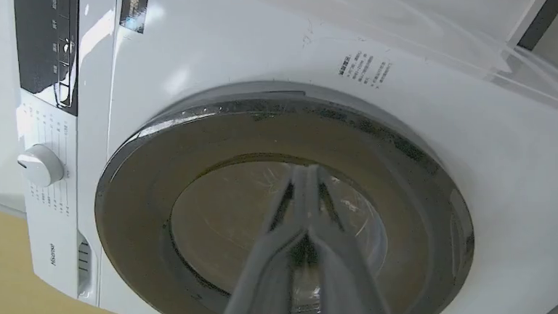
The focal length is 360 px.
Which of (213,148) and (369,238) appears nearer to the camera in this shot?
(213,148)

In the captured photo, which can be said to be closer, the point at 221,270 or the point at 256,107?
the point at 256,107

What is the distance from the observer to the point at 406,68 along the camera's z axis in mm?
345

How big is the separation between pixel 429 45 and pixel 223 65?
219 millimetres

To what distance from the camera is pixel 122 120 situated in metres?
0.426

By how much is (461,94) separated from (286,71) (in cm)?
17.8

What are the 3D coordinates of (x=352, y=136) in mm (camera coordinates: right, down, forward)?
(73, -21, 349)

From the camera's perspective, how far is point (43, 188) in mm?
521

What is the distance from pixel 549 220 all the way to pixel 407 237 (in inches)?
7.32

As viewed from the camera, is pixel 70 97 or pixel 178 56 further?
pixel 70 97

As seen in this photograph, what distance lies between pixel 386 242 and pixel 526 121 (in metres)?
0.218

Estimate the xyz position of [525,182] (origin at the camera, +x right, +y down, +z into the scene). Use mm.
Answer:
(292, 30, 404)

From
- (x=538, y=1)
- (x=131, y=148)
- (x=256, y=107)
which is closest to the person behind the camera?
(x=256, y=107)

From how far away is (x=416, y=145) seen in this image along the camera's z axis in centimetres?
34.1

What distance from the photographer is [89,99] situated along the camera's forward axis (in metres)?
0.420

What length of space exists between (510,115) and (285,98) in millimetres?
238

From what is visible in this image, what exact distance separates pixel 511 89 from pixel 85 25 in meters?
0.437

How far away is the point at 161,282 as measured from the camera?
541mm

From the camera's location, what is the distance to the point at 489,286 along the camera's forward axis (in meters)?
0.509

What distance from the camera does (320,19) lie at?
0.330 metres

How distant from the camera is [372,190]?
1.326 feet

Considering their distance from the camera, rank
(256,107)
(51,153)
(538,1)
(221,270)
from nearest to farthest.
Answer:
(256,107) → (51,153) → (221,270) → (538,1)

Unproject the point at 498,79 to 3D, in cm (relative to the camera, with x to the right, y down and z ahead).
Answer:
(22.6, -8.0, 35.2)
